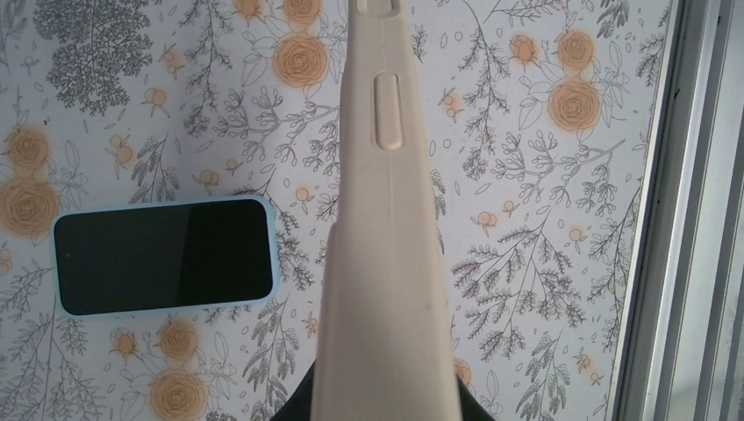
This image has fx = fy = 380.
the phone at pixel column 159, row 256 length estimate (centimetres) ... 15
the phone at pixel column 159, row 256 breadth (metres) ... 0.07
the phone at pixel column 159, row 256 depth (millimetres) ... 260
